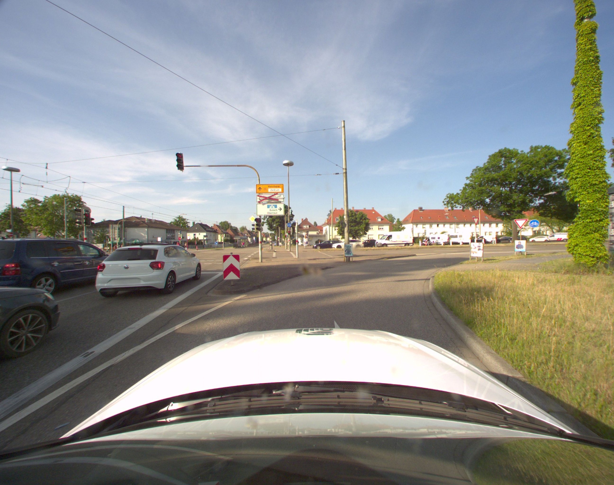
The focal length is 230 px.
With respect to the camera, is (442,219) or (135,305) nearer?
(135,305)

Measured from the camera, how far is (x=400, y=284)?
7.96m

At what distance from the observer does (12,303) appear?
9.66 ft

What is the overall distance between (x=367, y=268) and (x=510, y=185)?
36.0 metres

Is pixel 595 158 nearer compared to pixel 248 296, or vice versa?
pixel 248 296

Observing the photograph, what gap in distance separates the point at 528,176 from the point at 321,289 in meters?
35.1

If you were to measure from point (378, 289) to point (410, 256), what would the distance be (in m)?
14.6

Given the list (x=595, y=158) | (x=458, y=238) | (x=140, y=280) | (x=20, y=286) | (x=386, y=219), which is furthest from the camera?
(x=386, y=219)

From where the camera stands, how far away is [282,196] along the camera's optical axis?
16218 millimetres

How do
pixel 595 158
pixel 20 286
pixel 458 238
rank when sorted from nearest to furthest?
pixel 20 286 < pixel 595 158 < pixel 458 238

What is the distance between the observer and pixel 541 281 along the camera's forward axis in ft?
21.7

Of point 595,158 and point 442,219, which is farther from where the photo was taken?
point 442,219

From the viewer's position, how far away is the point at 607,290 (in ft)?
16.2

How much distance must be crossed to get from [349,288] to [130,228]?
262 ft

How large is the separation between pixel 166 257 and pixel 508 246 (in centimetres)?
4035

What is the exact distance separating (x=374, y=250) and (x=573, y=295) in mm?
23986

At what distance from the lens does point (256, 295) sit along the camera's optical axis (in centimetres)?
641

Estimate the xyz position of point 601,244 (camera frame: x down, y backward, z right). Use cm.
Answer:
(12, -797, 1007)

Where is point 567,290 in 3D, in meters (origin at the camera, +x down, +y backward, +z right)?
(1.20, -5.63, 6.27)

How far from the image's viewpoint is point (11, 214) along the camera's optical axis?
46.6 m

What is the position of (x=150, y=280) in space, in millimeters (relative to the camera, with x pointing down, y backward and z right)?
(1032, -6113, -4287)

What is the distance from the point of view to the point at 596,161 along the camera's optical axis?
7.99 m

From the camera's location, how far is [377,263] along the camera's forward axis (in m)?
15.3
